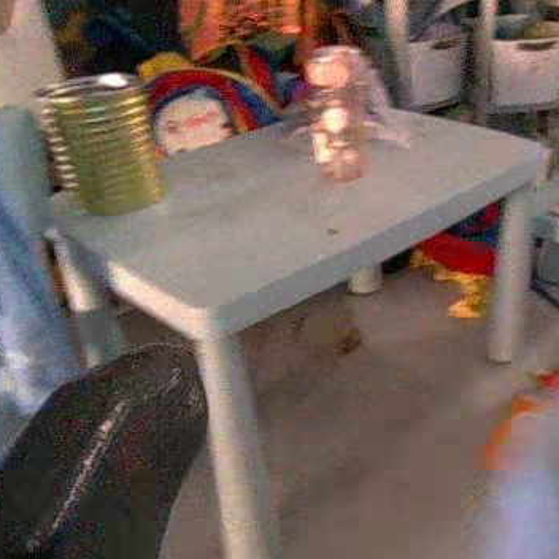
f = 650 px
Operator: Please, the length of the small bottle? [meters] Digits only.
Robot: 0.185
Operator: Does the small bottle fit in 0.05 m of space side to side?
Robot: No.
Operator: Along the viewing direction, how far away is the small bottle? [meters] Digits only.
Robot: 0.910
